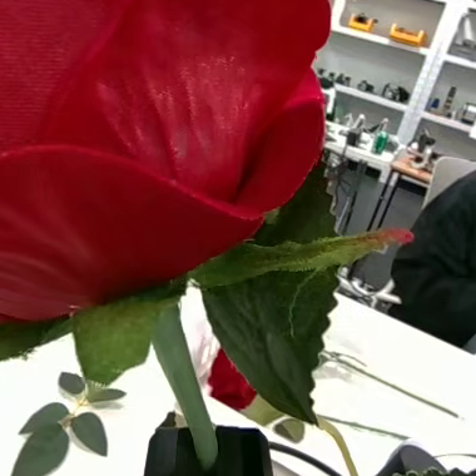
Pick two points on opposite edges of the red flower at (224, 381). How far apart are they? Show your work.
Physical size ≈ 6.4 cm
Opposite edges: (212, 366), (245, 407)
Size in pixels = √((245 - 212)² + (407 - 366)²) = 53 px
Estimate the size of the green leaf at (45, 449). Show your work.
Physical size ≈ 6.7 cm
Opposite edges: (12, 474), (67, 433)
Size in pixels = √((67 - 12)² + (474 - 433)²) = 69 px
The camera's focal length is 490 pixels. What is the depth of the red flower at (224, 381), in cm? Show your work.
Distance from the camera = focal length × physical size / size in pixels = 490 × 6.4 / 53 = 59.2 cm
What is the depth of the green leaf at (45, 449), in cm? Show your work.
Distance from the camera = focal length × physical size / size in pixels = 490 × 6.7 / 69 = 47.6 cm
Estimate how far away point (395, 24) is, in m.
5.285
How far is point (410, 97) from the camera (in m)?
5.169
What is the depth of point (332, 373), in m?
0.734
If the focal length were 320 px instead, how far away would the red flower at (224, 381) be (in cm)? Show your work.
Distance from the camera = focal length × physical size / size in pixels = 320 × 6.4 / 53 = 38.6 cm
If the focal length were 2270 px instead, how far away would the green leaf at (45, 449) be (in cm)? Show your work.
Distance from the camera = focal length × physical size / size in pixels = 2270 × 6.7 / 69 = 220.4 cm
